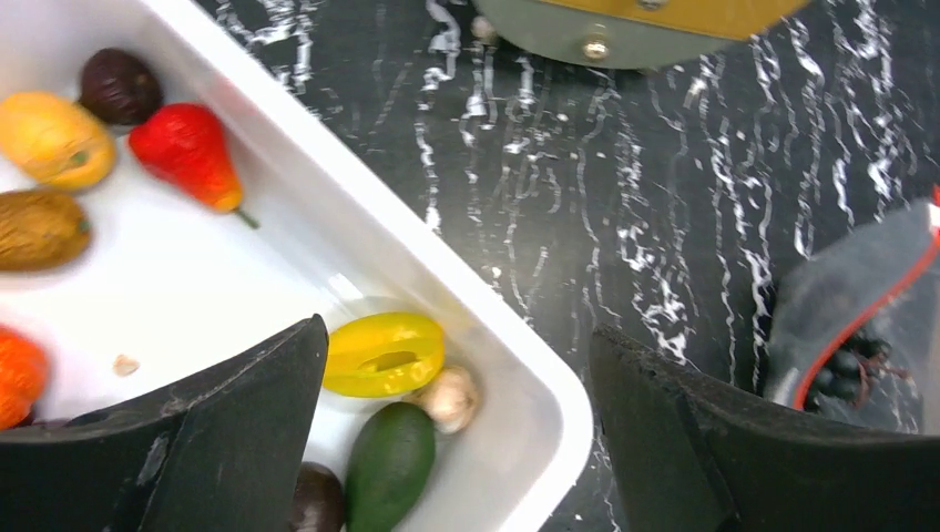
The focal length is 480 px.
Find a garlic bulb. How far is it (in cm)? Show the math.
Pixel: (448, 398)
Edges: (430, 417), (471, 376)
Size in the image = √((471 − 430)² + (417 − 376)²) = 58 px
True size ≈ 4.1 cm
Depth = focal length × true size ÷ size in the image = 480 × 4.1 ÷ 58 = 33.9 cm
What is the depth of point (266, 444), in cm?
10.4
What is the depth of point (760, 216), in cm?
46.3
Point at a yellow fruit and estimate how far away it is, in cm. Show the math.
Pixel: (57, 143)
Edges: (28, 173), (78, 107)
Size in the image = √((78 − 28)² + (173 − 107)²) = 83 px
True size ≈ 5.2 cm
Depth = focal length × true size ÷ size in the image = 480 × 5.2 ÷ 83 = 30.1 cm
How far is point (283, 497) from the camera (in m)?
0.115
